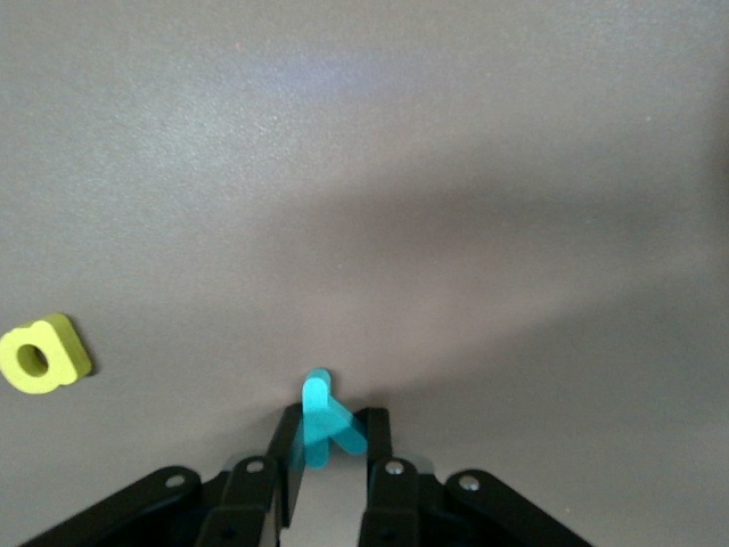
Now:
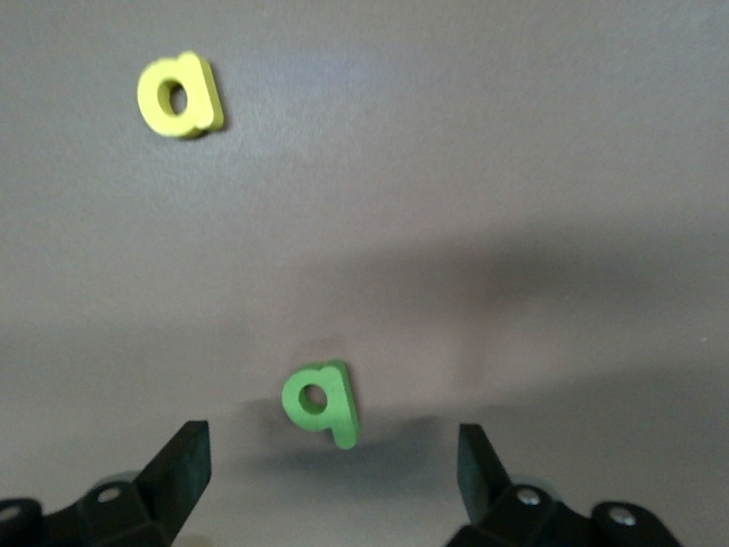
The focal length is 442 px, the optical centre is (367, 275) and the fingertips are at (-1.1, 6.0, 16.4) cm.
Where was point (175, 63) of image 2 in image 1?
[29, 330]
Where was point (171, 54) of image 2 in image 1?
[24, 321]
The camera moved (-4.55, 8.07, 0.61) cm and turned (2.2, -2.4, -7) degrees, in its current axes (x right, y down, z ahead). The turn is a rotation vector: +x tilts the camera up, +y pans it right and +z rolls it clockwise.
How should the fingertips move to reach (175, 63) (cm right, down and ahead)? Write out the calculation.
In image 1: (29, 330)
Lens distortion: small
Without the rotation = (29, 330) rotated by (-2.2, 2.4, 7) degrees = (51, 306)
Parallax in y = 306 − 63 = 243 px
Pixels from centre = 306 − 275 = 31 px
Depth = (focal length × move down − pixels from centre × move ahead) ÷ parallax = (442 × 8.07 − 31 × 0.61) ÷ 243 = (3566.94 − 18.91) ÷ 243 = 3548.03 ÷ 243 = 14.6 cm
Right of the camera = (x − centre x) × depth ÷ focal length = (175 − 367) × 14.6 ÷ 442 = -6.3 cm
Down from the camera = (y − centre y) × depth ÷ focal length = (63 − 275) × 14.6 ÷ 442 = -7.0 cm
From the fingertips = (right, down, depth) − fingertips = (-6.3, -7.0, 14.6) − (-1.1, 6.0, 16.4) = (-5.2, -13.0, -1.8) cm
Would closing now pinch that exact spot? no
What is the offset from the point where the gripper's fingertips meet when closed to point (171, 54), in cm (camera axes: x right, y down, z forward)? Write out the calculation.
In image 1: (24, 321)
Lens distortion: small
Without the rotation = (24, 321) rotated by (-2.2, 2.4, 7) degrees = (48, 297)
Parallax in y = 297 − 54 = 243 px
Pixels from centre = 297 − 275 = 22 px
Depth = (focal length × move down − pixels from centre × move ahead) ÷ parallax = (442 × 8.07 − 22 × 0.61) ÷ 243 = (3566.94 − 13.42) ÷ 243 = 3553.52 ÷ 243 = 14.6 cm
Right of the camera = (x − centre x) × depth ÷ focal length = (171 − 367) × 14.6 ÷ 442 = -6.5 cm
Down from the camera = (y − centre y) × depth ÷ focal length = (54 − 275) × 14.6 ÷ 442 = -7.3 cm
From the fingertips = (right, down, depth) − fingertips = (-6.5, -7.3, 14.6) − (-1.1, 6.0, 16.4) = (-5.4, -13.3, -1.8) cm
Would closing now pinch that exact spot? no
